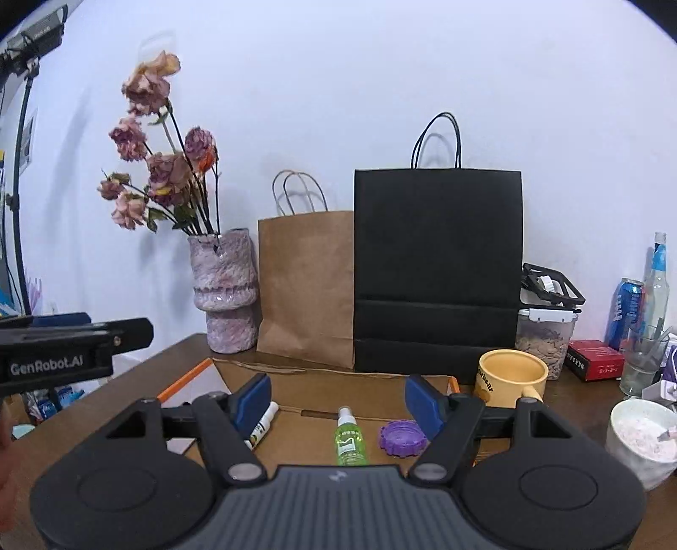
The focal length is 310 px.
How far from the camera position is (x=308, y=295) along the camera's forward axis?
549mm

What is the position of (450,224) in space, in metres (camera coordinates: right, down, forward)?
(0.155, -0.113, 0.412)

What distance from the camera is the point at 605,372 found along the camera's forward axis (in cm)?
38.4

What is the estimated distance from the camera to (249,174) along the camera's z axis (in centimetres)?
59.9

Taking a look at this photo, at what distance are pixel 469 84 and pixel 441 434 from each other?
0.591 m

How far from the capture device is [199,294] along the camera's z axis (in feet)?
1.853

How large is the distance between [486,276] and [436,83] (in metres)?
0.360

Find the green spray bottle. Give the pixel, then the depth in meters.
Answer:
[350,440], 0.305 meters

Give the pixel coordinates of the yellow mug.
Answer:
[510,377]

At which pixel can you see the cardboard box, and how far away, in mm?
(322,381), 389 mm

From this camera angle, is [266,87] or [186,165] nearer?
[186,165]

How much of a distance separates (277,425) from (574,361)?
0.497m

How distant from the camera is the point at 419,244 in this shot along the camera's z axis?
43.4cm

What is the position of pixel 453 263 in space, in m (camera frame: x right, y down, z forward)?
(0.160, -0.060, 0.423)

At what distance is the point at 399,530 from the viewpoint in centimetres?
4.1

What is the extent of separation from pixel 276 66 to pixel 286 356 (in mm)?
604

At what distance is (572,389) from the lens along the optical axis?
1.280 feet

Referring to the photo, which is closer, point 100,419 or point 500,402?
point 500,402

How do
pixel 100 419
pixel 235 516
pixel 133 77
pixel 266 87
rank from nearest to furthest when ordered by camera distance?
pixel 235 516 → pixel 133 77 → pixel 100 419 → pixel 266 87

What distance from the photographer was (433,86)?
446 millimetres
